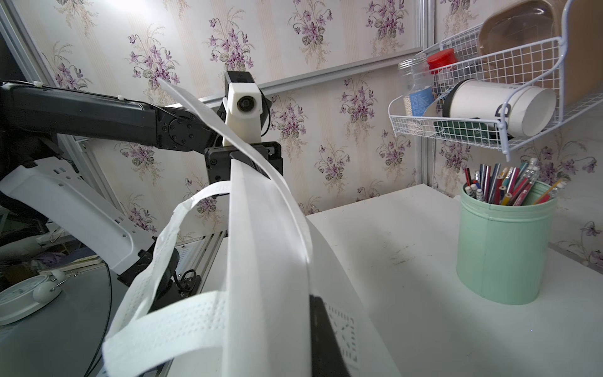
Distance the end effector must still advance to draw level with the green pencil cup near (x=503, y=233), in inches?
6.8 inches

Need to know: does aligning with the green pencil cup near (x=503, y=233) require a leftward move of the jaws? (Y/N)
N

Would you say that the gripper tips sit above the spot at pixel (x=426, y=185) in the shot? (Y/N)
N

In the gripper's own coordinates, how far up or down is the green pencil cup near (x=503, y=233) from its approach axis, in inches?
down by 3.7 inches

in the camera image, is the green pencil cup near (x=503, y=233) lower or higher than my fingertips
higher

